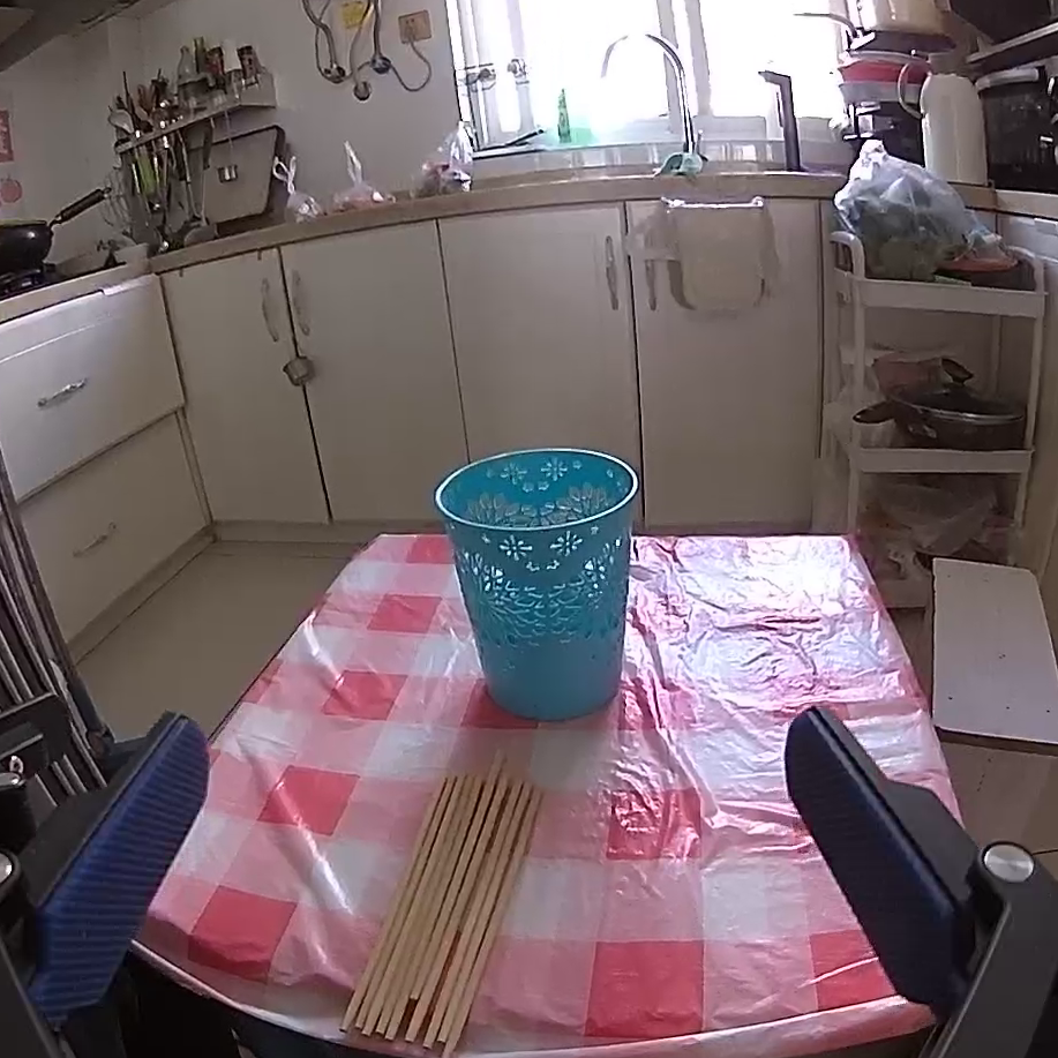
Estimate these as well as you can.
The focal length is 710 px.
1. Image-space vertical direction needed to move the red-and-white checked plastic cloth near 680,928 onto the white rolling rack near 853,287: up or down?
Up
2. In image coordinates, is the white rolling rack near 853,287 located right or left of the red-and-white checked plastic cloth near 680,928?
Right
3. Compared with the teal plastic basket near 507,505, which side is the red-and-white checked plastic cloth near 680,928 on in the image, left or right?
Right
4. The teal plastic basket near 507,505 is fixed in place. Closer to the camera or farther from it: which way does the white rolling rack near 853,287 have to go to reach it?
Closer
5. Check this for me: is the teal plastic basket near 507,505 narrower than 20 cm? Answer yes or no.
Yes
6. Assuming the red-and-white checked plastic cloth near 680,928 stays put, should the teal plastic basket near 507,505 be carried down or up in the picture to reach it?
Down
